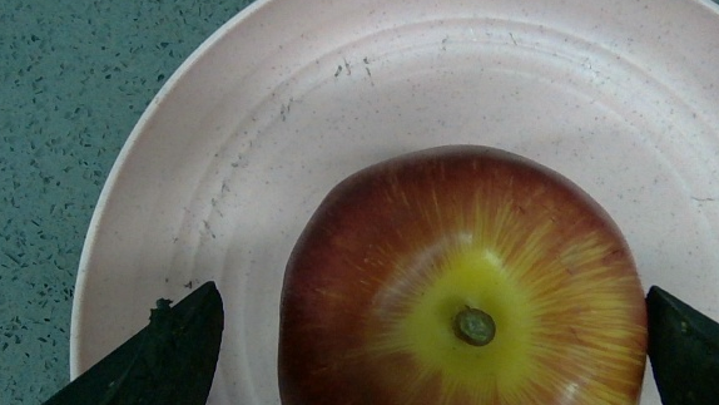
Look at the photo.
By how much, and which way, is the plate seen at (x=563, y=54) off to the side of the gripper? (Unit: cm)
5 centimeters right
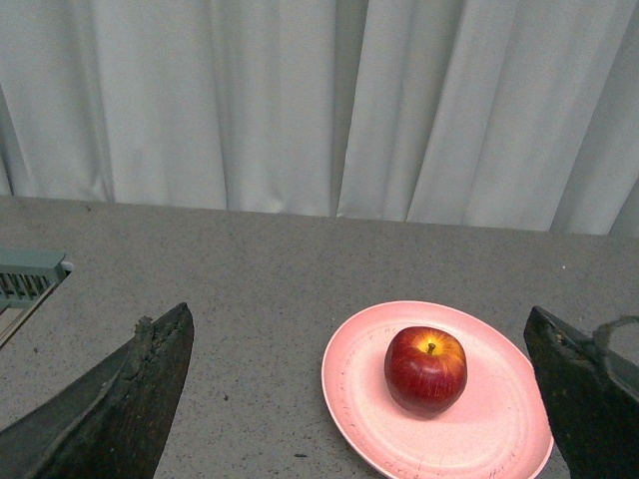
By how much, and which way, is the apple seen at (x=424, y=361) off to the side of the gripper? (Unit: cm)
9 centimeters right
